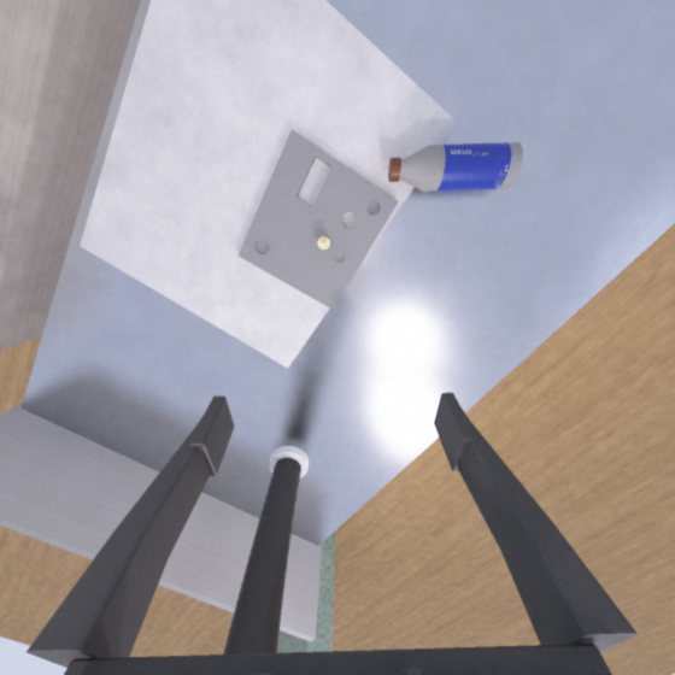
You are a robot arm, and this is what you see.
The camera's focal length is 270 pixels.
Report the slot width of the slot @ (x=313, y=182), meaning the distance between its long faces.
2.8 centimetres.
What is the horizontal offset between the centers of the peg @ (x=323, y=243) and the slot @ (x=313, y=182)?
8.8 centimetres.
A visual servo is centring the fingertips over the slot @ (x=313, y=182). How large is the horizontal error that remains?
15.6 centimetres.
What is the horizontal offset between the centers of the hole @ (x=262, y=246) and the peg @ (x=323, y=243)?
10.4 centimetres.
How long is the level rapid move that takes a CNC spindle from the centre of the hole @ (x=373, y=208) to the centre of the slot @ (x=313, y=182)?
10.0 centimetres.
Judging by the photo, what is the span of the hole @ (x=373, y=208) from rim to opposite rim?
2.0 centimetres.
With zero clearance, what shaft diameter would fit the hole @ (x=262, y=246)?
2.4 centimetres.
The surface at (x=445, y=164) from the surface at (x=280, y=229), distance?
25.6 centimetres.
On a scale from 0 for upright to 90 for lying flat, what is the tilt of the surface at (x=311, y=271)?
90°.
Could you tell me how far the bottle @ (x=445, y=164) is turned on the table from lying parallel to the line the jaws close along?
1°.
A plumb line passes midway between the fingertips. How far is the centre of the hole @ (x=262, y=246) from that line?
14.4 centimetres.
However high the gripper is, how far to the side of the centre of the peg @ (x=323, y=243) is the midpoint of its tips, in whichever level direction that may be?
6.9 centimetres.
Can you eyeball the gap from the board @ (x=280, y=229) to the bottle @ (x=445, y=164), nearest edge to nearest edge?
1.7 centimetres.
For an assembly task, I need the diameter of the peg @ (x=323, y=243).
2.0 centimetres.
